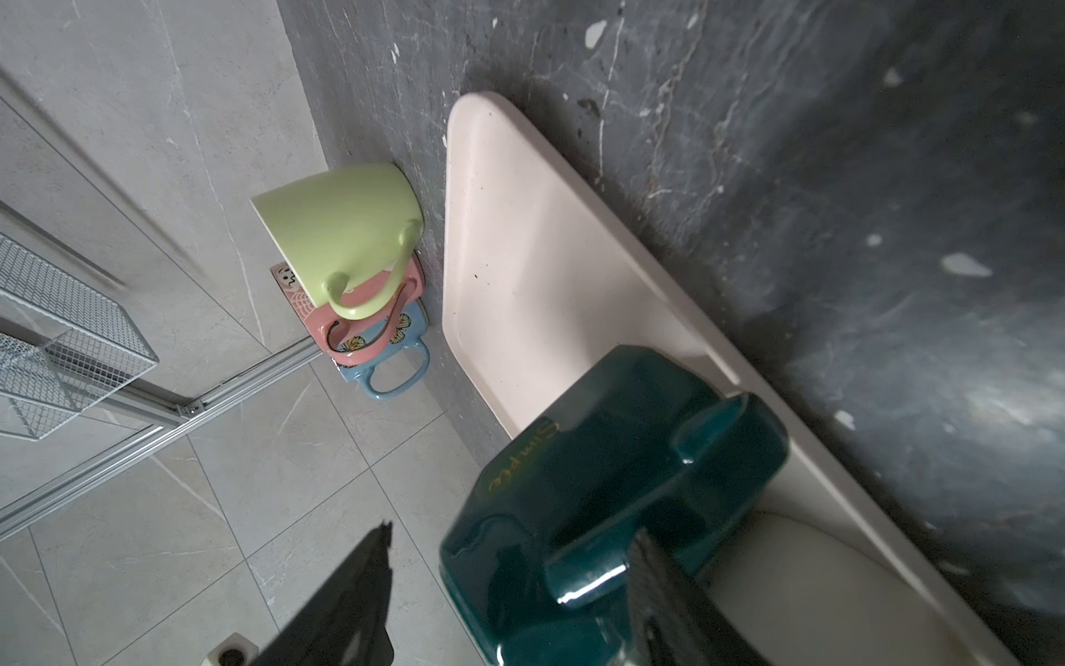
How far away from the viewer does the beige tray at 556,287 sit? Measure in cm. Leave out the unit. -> 19.4
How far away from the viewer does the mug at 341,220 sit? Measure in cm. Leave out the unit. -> 26.1
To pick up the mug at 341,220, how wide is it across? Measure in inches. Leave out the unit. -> 4.1
